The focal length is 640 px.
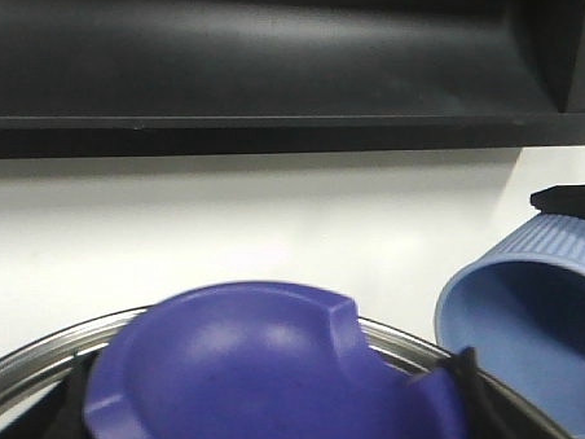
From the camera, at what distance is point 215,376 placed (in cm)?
10.6

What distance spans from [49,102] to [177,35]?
0.275 ft

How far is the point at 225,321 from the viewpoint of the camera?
0.113 m

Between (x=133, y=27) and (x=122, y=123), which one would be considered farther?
(x=133, y=27)

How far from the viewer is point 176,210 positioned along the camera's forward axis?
434 mm

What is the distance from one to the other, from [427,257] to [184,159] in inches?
8.42

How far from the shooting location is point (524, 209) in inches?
21.23

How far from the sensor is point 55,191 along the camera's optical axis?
1.319 feet

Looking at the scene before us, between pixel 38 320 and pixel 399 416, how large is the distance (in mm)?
369

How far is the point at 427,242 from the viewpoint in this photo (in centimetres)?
51.3

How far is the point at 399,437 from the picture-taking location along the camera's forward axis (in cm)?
9.8

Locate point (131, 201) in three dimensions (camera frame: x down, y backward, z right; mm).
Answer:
(-12, -421, -107)

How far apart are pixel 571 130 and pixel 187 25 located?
0.272 m

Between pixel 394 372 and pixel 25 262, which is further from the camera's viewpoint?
pixel 25 262

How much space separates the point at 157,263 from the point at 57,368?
8.91 inches

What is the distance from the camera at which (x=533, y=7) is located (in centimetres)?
45.2

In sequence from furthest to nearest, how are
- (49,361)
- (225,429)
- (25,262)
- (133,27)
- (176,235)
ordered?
(176,235) → (25,262) → (133,27) → (49,361) → (225,429)

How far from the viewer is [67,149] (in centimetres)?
33.7

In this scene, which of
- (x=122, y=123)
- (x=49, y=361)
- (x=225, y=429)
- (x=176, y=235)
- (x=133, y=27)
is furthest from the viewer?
(x=176, y=235)

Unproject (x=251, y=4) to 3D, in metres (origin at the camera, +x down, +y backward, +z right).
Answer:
(-0.132, -0.391, -0.025)

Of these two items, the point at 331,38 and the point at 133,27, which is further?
the point at 331,38

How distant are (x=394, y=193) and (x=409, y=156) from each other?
1.21 inches

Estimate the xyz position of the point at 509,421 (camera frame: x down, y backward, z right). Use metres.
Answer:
(0.026, -0.085, 0.028)
